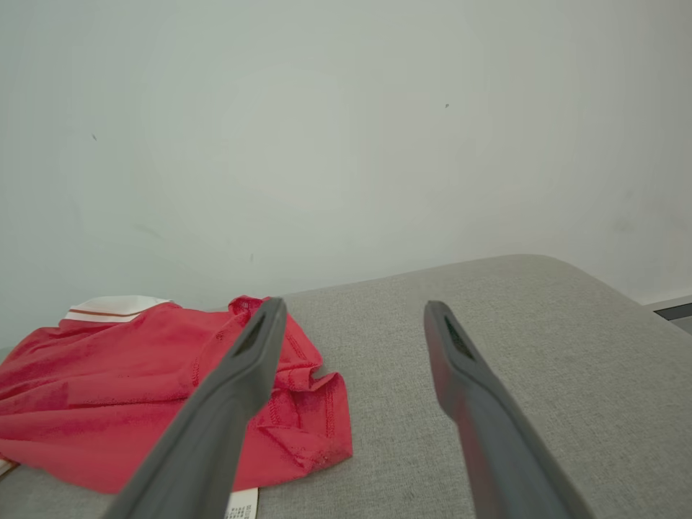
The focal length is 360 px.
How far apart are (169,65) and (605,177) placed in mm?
739

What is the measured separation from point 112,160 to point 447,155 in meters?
0.543

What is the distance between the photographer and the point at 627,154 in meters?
0.605

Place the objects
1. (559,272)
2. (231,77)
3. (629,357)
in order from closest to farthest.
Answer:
(629,357)
(559,272)
(231,77)

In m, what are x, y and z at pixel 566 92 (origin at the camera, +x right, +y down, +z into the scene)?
(0.355, -0.270, 0.570)

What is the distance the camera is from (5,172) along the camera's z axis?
0.584m

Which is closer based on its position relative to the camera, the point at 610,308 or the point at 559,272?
the point at 610,308

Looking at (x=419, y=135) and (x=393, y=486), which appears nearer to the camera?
(x=393, y=486)

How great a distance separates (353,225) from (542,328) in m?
0.386

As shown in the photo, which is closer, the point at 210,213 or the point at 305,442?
the point at 305,442

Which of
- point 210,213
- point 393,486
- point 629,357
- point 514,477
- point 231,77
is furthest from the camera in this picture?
point 210,213

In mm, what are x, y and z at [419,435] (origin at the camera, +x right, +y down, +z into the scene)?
(48, 116, 222)

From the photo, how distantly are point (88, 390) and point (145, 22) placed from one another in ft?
1.669

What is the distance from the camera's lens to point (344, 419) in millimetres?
243

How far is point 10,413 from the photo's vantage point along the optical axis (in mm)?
290

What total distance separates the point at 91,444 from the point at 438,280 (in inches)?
14.35

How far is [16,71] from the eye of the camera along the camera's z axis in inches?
21.17

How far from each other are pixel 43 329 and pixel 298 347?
326 millimetres

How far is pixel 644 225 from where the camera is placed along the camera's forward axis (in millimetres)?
654

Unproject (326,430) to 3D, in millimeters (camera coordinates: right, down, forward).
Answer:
(-13, 118, 236)

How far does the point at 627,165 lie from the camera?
2.009ft

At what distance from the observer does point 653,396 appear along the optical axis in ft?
0.733

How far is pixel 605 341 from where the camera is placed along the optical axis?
28.1cm
